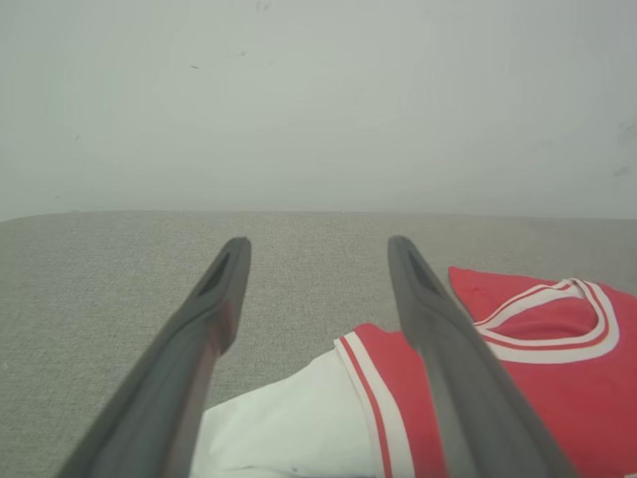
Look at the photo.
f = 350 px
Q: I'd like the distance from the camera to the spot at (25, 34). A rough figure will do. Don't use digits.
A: twenty inches
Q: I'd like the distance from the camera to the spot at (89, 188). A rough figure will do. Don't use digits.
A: twenty-five inches
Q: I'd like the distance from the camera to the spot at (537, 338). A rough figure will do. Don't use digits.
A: ten inches
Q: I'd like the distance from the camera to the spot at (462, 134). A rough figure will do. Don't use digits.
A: twenty-five inches
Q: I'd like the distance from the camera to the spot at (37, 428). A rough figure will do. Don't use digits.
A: eight inches
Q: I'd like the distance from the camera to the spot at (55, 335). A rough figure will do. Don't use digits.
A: ten inches
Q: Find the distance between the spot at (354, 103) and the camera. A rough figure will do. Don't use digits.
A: twenty-three inches
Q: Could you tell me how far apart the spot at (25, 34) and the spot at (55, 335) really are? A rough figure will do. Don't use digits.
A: twenty inches
